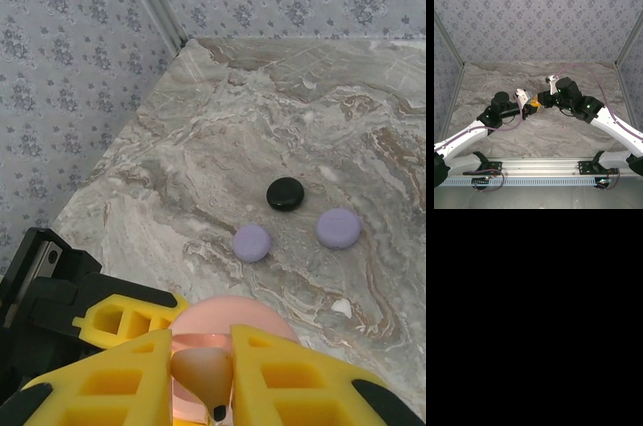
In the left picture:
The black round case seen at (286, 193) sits 0.382 m from the gripper's fingertips.
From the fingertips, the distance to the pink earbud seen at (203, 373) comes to 0.010 m.
